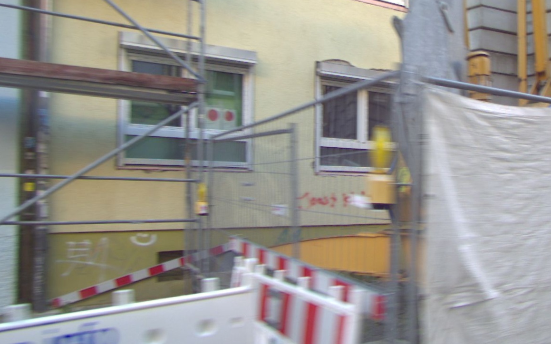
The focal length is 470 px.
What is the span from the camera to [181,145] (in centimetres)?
635

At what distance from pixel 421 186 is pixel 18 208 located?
17.1 ft

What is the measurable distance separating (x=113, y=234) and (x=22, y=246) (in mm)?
956

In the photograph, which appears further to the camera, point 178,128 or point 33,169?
point 178,128

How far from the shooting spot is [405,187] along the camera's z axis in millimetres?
1895

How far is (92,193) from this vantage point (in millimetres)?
6050

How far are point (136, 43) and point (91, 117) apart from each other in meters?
1.08

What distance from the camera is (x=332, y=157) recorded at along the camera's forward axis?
24.2 ft

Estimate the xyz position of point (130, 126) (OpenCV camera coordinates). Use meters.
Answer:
(-1.81, -0.56, 6.25)

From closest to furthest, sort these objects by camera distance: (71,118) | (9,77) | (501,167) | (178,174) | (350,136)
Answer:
1. (501,167)
2. (9,77)
3. (71,118)
4. (178,174)
5. (350,136)

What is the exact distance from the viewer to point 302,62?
715 cm

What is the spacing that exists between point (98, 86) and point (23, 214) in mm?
1617

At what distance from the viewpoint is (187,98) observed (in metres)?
6.08

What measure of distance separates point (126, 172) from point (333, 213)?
3.03m

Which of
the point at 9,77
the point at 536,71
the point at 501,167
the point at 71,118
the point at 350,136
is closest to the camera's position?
the point at 501,167

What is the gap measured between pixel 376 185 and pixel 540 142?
1004 mm

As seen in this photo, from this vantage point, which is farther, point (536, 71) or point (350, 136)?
point (350, 136)

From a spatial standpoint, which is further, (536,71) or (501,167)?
(536,71)

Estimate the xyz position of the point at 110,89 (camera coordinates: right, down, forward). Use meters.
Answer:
(-1.92, -0.93, 5.82)

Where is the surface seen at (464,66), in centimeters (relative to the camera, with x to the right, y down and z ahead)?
(173, -94, 413)

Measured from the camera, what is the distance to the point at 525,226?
7.18ft

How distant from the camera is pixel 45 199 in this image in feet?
19.3

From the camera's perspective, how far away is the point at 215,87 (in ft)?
22.8
